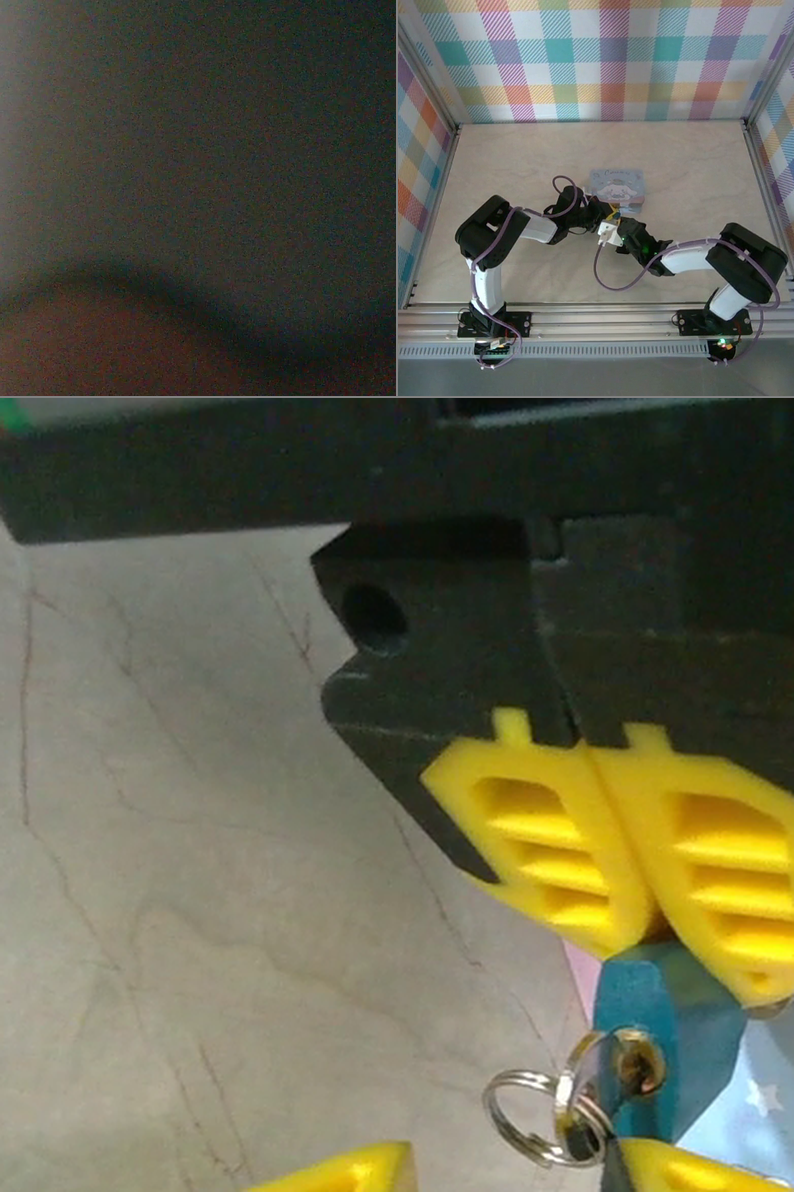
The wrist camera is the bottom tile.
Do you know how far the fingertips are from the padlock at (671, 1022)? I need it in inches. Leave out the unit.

1

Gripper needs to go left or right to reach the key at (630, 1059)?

right

